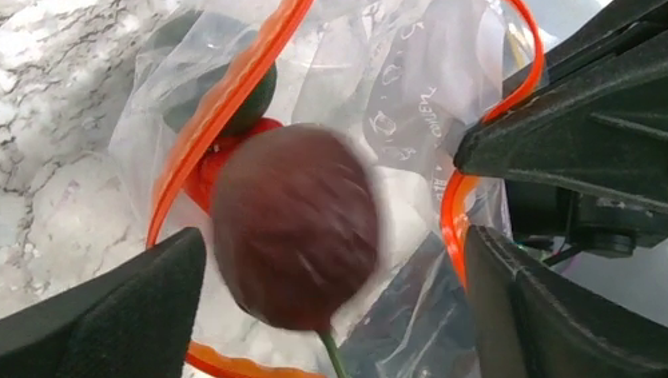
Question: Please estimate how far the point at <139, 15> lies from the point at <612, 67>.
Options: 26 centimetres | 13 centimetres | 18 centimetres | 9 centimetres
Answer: 26 centimetres

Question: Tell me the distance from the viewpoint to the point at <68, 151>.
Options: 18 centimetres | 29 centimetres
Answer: 29 centimetres

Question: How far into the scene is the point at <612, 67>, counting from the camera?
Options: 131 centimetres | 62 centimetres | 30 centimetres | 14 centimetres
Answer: 14 centimetres

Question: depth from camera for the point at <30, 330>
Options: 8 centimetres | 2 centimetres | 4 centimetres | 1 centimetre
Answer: 8 centimetres

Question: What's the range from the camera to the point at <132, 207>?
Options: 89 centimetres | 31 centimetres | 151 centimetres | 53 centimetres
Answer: 31 centimetres

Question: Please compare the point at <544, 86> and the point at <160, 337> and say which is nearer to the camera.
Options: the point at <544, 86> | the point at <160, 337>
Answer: the point at <160, 337>

